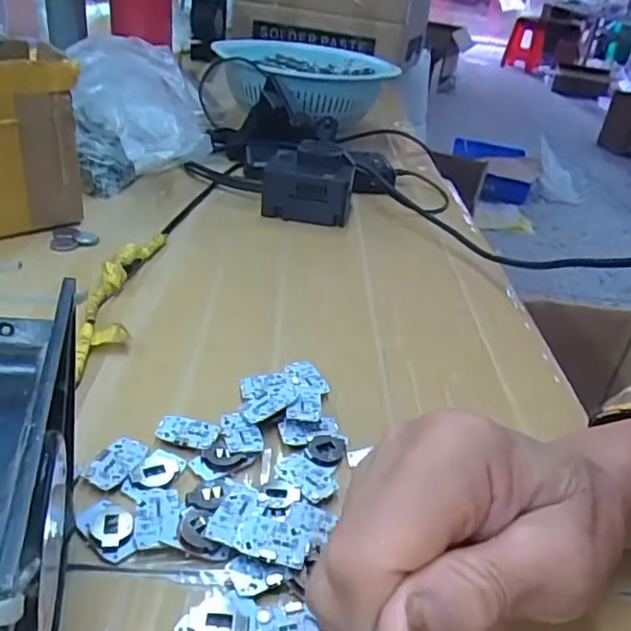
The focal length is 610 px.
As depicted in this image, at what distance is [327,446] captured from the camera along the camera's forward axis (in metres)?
0.303

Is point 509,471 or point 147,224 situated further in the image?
point 147,224

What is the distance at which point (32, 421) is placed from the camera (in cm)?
14.0

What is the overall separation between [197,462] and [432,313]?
0.737 feet

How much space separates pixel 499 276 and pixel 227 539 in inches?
14.06

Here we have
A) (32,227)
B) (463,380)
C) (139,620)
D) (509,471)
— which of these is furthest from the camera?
(32,227)

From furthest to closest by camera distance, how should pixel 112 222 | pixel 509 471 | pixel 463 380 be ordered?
pixel 112 222 → pixel 463 380 → pixel 509 471

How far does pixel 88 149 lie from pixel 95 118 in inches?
1.62

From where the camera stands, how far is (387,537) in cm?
15.7

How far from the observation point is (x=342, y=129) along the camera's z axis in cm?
75.8

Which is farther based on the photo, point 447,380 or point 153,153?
point 153,153

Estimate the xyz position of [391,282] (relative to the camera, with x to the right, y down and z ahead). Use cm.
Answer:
(5.9, -2.6, 47.7)

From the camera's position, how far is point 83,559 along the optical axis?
24.6cm

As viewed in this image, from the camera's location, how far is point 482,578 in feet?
0.511

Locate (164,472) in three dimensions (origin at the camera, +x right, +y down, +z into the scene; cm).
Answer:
(-6.8, 7.1, 27.8)

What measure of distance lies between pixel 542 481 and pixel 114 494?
0.181 metres

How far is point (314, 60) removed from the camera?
2.644 ft

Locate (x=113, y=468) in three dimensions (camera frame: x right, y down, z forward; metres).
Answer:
(-0.091, 0.069, 0.276)

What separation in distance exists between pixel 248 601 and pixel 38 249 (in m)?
0.329

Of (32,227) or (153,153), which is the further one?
(153,153)

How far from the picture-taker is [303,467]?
0.290 m

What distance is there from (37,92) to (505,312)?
36.7 cm

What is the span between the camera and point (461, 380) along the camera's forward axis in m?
0.369
